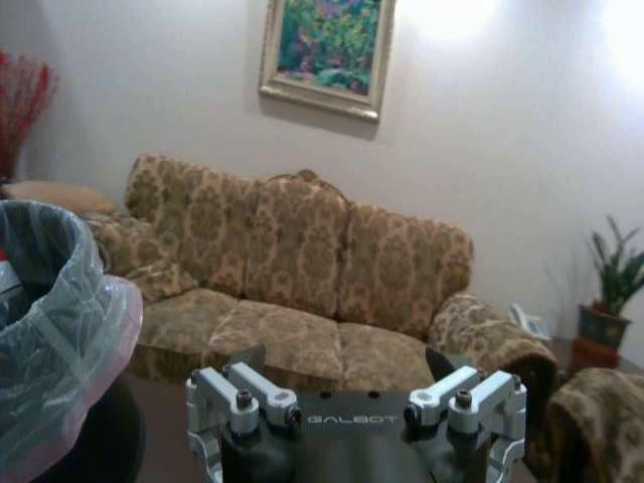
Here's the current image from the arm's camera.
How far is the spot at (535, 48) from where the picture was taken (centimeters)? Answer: Close to 207.6 centimeters.
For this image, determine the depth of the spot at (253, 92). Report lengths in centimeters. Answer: The depth is 211.4 centimeters.
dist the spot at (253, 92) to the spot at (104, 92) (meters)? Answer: ~0.962 meters
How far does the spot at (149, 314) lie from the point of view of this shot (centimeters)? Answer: Depth: 136.2 centimeters.
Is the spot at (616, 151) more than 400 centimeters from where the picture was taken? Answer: nope
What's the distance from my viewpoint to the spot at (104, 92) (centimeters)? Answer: 210.5 centimeters, roughly.
